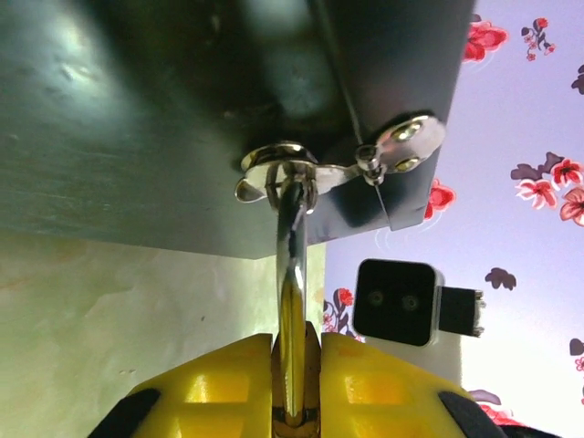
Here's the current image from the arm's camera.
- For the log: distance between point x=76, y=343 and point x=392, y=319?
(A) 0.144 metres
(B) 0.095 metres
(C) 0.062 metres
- A
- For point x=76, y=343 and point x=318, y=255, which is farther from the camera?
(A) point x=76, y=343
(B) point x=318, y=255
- B
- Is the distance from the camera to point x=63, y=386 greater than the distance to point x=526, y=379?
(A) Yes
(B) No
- B
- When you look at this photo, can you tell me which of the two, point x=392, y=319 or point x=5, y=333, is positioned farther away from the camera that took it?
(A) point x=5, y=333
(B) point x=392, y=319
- B
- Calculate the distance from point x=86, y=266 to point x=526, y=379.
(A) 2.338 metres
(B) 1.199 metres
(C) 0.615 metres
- C
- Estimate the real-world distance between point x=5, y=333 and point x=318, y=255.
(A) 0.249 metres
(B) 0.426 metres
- B
